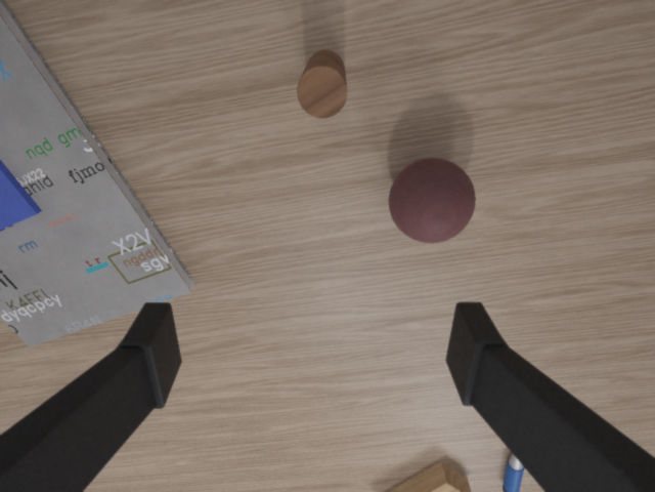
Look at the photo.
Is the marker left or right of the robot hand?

Right.

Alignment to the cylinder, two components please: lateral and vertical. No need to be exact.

Right 0 cm and up 6 cm.

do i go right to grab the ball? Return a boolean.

True

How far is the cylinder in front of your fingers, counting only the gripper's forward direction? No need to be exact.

11 cm.

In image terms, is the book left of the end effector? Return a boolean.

True

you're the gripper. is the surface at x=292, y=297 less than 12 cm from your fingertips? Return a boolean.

False

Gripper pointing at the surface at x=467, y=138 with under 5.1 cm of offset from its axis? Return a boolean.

False

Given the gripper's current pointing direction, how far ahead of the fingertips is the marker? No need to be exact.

17 cm.

